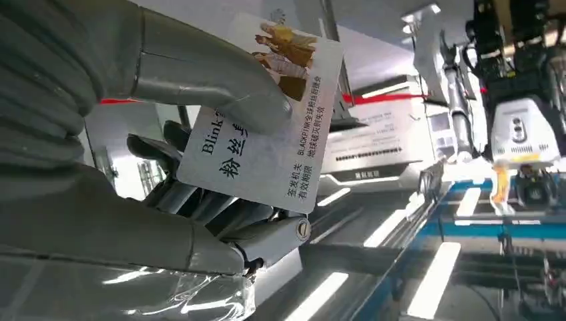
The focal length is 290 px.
Taking depth into account, what's the distance between the spot at (506, 116) and the spot at (537, 63) in m?
0.3 metres.
Taking depth into account, what's the distance between the spot at (500, 37) and the spot at (552, 110) in m?
0.5 metres.
Taking depth into account, what's the distance between the spot at (454, 65) and the spot at (507, 85) in m?
0.3 metres.
More than 0.6 metres between the camera and the spot at (506, 116)? Return a boolean.
True
what is distance of the spot at (522, 127) to the camera
Give it in m.
1.4 metres.
In terms of distance to the camera, which is greater: the spot at (454, 65) or the spot at (552, 110)?
The spot at (454, 65).
Quick one: depth of the spot at (507, 85) in m?
1.5 metres.
